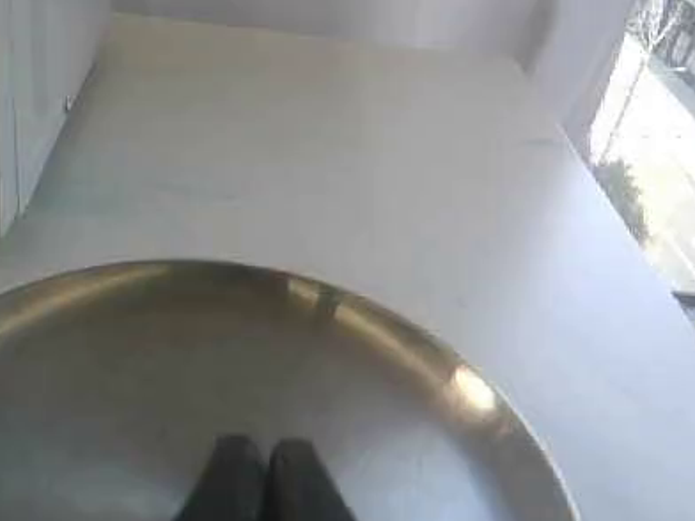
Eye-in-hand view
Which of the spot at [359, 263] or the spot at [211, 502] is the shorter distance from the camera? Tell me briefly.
Should be the spot at [211, 502].

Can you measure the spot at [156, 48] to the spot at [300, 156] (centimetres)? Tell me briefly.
roughly 18.4 cm

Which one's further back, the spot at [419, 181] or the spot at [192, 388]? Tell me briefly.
Farther: the spot at [419, 181]

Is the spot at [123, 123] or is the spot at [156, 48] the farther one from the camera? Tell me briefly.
The spot at [156, 48].

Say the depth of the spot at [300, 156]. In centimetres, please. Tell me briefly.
It's 56.2 cm away.

